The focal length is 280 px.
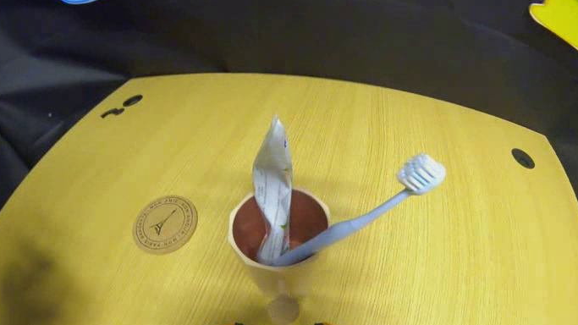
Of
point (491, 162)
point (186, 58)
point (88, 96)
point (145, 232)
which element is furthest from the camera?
point (88, 96)

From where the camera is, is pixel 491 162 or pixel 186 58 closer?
pixel 491 162

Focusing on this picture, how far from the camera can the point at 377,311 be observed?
0.687ft

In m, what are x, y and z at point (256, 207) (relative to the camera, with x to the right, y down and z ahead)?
(-0.025, 0.040, 0.211)

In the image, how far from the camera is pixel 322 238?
15.6 cm

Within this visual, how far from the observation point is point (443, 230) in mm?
275

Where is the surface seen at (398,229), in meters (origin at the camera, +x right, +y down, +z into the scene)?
(0.124, 0.080, 0.280)

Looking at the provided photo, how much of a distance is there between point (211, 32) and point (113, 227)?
0.455 metres

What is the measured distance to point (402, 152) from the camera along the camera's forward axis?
38.0 centimetres

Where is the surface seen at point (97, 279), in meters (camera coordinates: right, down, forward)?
(-0.236, 0.152, 0.244)

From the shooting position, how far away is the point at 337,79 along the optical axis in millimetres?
557

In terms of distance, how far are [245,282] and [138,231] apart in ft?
0.541

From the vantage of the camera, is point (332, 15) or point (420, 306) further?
point (332, 15)

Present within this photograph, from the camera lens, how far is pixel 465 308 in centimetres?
19.8

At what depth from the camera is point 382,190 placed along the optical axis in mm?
327

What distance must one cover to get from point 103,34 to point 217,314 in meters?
0.723

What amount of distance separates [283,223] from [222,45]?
0.496 m

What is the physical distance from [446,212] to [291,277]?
9.17 inches

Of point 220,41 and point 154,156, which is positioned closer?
point 154,156

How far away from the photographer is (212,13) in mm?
442

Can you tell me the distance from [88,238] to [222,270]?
0.214 metres

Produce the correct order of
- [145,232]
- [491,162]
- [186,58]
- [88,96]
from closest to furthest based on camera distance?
[145,232], [491,162], [186,58], [88,96]

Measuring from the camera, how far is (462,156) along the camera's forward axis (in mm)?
375
